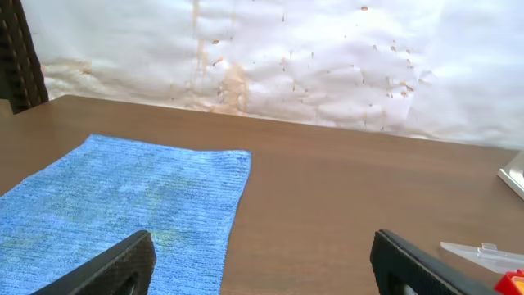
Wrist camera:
1. Forward distance along the tool axis, fingertips to the cloth at <124, 187>? In m, please.
About 0.222m.
2. In order to align with the cloth at <124, 187>, should the arm translate left or right?
Left.
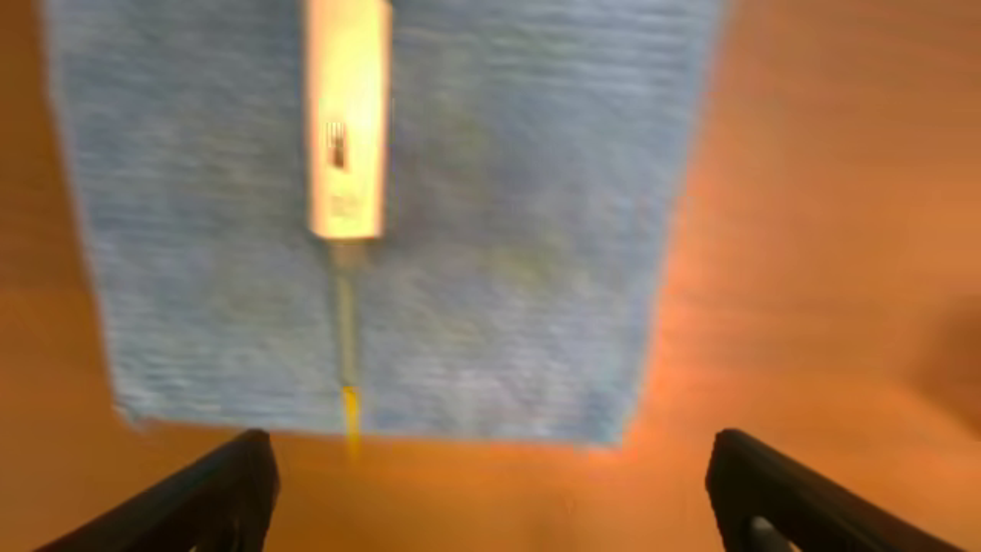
3. Forward distance along the tool axis, fingertips to the cloth at <546, 86>? In m, please.
About 0.186m.
4. In order to align with the cloth at <546, 86>, should the arm translate left or right?
Right.
